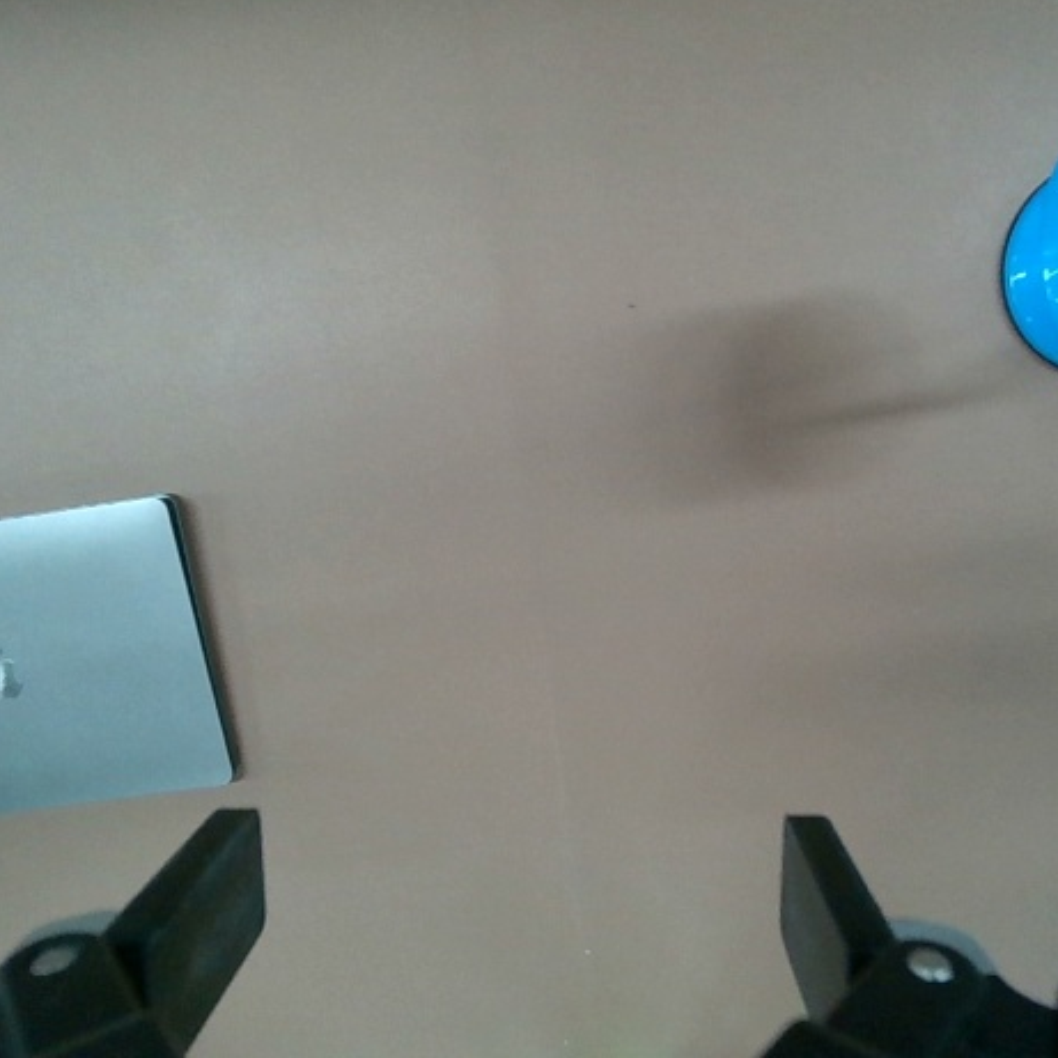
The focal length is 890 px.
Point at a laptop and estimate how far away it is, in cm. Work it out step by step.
Location: (28, 662)
Opposite edges: (7, 520), (43, 804)
Span in the image = √((43 - 7)² + (804 - 520)²) = 286 px
Real span ≈ 20.9 cm
Depth = focal length × real span / span in the image = 890 × 20.9 / 286 = 65.0 cm
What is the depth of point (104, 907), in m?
0.659
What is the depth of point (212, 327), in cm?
59.1
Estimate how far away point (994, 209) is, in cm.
56.2
